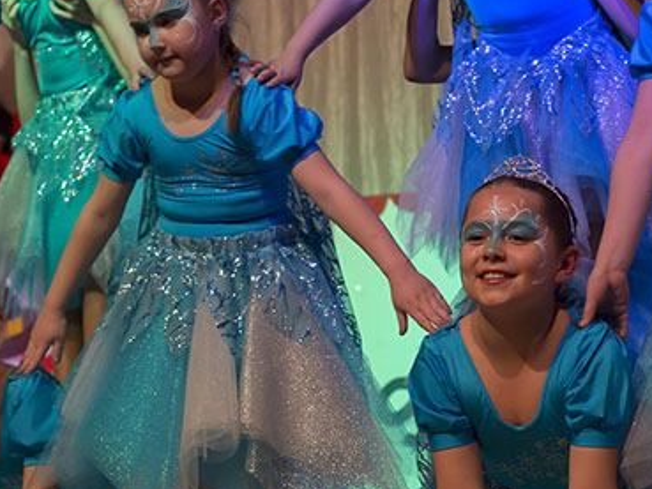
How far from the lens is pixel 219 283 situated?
123 inches

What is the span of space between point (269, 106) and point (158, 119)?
22 centimetres

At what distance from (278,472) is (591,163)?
788 mm

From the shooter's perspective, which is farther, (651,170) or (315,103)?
(315,103)

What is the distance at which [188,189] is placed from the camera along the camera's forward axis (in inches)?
126

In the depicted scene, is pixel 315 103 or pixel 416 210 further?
pixel 315 103

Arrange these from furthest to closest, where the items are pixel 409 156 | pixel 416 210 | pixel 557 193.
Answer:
pixel 409 156 → pixel 416 210 → pixel 557 193

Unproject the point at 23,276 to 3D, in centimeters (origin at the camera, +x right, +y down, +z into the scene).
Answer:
(-63, 7, 377)

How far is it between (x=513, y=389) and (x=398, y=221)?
1.14m

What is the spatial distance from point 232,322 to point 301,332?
0.12 meters

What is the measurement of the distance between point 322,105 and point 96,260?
114 inches

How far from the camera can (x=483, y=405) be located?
2.82m

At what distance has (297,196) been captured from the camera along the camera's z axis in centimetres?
331

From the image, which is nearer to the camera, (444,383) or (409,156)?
(444,383)

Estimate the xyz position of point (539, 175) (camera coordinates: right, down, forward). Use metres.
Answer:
(0.35, -0.11, 2.87)

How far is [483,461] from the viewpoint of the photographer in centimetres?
297

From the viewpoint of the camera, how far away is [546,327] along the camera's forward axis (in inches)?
111

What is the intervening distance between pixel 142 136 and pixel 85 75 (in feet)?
1.99

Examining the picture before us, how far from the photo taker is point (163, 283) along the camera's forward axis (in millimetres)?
3177

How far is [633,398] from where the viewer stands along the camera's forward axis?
9.47 ft

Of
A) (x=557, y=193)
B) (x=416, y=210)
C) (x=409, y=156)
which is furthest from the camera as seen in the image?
(x=409, y=156)

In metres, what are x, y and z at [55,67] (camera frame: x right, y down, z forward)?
(-0.58, -0.38, 3.83)

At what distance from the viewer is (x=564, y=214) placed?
2.84 metres
